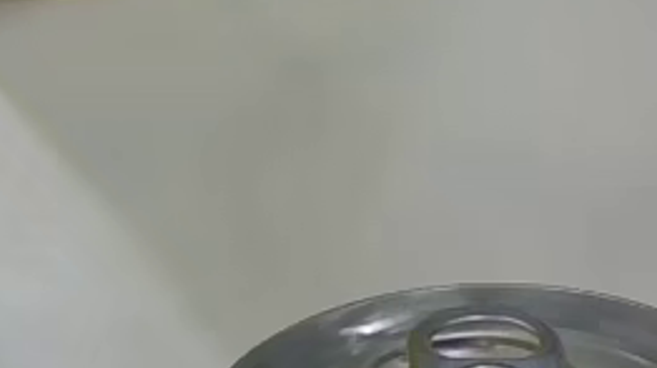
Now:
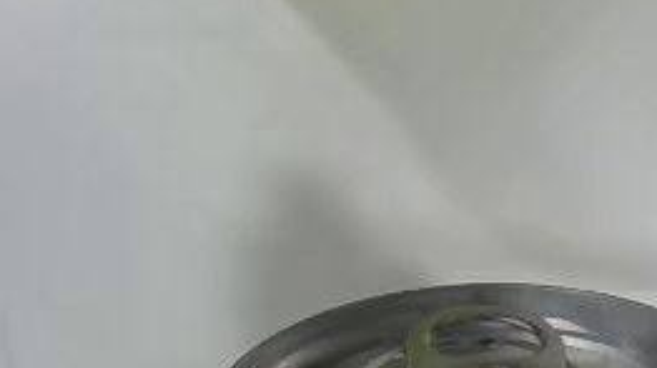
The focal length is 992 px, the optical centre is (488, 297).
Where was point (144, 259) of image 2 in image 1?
out of view
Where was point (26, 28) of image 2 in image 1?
out of view
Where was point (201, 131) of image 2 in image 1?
out of view
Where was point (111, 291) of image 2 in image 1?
out of view
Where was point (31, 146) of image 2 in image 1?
out of view
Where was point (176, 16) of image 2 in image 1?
out of view
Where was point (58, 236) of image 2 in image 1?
out of view
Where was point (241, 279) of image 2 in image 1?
out of view
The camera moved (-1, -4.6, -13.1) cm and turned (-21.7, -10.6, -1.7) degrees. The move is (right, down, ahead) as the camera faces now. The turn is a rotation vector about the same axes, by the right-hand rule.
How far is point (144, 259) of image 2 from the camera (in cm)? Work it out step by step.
In image 1: out of view, so can't triangulate
Estimated depth ≈ 36.9 cm
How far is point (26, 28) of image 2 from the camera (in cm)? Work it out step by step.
In image 1: out of view, so can't triangulate
Estimated depth ≈ 37.0 cm
